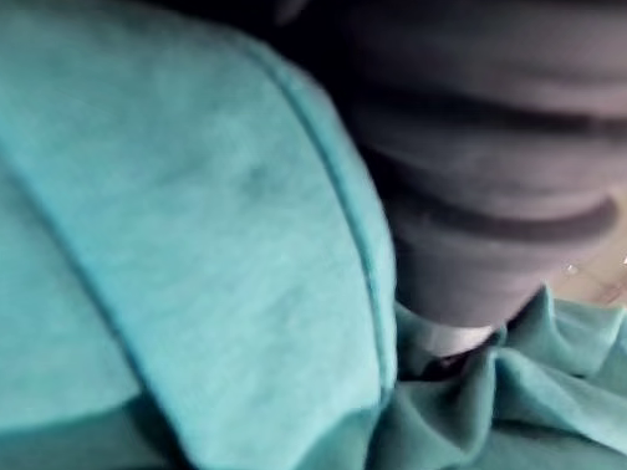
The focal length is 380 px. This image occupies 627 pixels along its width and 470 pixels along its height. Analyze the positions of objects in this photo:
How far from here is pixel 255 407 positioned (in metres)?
0.046

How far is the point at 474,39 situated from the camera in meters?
0.049

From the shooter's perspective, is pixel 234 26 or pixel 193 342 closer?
pixel 193 342

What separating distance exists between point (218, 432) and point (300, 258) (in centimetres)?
2.3

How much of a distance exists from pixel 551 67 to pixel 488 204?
0.022m

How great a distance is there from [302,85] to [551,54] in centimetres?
3.1

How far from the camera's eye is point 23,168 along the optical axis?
0.121 feet

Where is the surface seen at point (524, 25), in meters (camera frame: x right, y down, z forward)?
(0.025, -0.025, 0.047)

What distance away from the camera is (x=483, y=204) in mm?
64

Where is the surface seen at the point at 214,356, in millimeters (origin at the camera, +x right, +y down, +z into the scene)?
(-11, 14, 42)

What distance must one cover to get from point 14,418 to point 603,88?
0.077m

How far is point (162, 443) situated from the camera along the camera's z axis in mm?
39

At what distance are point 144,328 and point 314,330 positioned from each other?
2.2 cm

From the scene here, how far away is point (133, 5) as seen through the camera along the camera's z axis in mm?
43

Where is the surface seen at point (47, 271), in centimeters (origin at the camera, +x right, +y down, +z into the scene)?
(-2.8, 0.4, 3.8)

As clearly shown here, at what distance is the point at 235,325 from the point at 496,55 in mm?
47

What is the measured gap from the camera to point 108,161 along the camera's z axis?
39 millimetres

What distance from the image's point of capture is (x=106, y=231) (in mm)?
39

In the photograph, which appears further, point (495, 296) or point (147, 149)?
point (495, 296)

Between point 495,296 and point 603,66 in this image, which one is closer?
point 603,66

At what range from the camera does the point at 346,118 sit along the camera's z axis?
0.062 m
